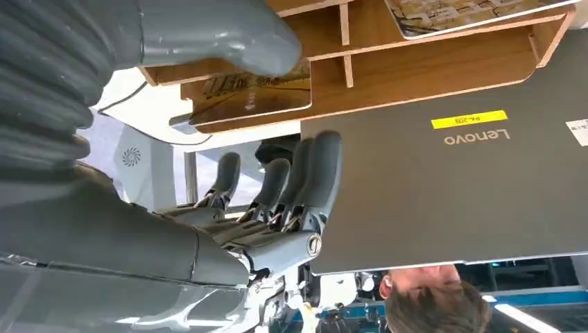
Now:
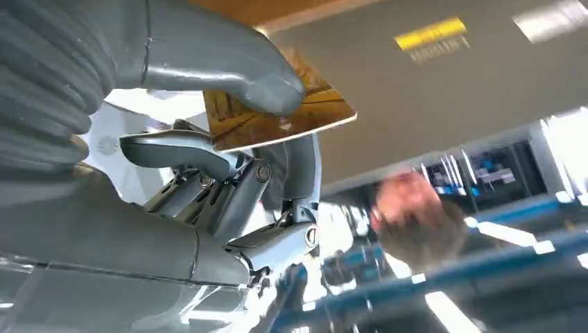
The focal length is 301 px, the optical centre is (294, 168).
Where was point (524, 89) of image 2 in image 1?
[571, 200]
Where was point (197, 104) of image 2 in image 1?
[219, 139]
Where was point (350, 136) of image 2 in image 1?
[364, 214]
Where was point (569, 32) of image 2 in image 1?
out of view
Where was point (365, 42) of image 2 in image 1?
[396, 115]
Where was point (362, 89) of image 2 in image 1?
[385, 165]
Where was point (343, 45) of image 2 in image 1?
[373, 113]
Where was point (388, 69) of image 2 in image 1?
[417, 147]
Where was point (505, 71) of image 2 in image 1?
[549, 174]
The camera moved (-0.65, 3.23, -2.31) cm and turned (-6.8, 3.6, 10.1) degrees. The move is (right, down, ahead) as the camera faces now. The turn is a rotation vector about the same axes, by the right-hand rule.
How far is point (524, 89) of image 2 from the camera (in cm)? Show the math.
In image 1: (571, 200)
Lens distortion: small
Corrected for the turn = (571, 200) rotated by (6.8, -3.6, -10.1) degrees = (537, 119)
Parallax in y = 119 − 89 = 30 px
Pixels from centre = 119 − 168 = -49 px
Depth = (focal length × move down − pixels from centre × move ahead) ÷ parallax = (301 × 3.23 − (-49) × (-2.31)) ÷ 30 = (972.23 − 113.19) ÷ 30 = 859.04 ÷ 30 = 28.6 cm
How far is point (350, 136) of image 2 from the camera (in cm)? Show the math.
In image 1: (364, 214)
Lens distortion: small
Corrected for the turn = (364, 214) rotated by (6.8, -3.6, -10.1) degrees = (348, 167)
Parallax in y = 167 − 136 = 31 px
Pixels from centre = 167 − 168 = -1 px
Depth = (focal length × move down − pixels from centre × move ahead) ÷ parallax = (301 × 3.23 − (-1) × (-2.31)) ÷ 31 = (972.23 − 2.31) ÷ 31 = 969.92 ÷ 31 = 31.3 cm
